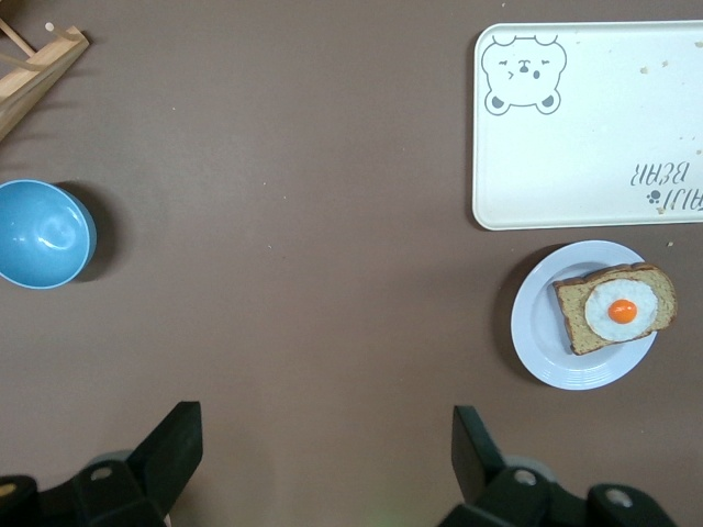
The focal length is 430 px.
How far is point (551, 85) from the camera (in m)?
0.569
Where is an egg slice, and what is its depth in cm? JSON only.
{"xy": [621, 306], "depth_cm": 57.2}
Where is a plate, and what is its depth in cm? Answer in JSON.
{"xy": [540, 339], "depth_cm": 61.6}
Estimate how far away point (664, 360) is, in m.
0.653
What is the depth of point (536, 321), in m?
0.609
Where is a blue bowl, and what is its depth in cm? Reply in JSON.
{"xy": [47, 227], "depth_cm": 55.4}
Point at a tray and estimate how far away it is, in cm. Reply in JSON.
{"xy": [589, 109], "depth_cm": 57.6}
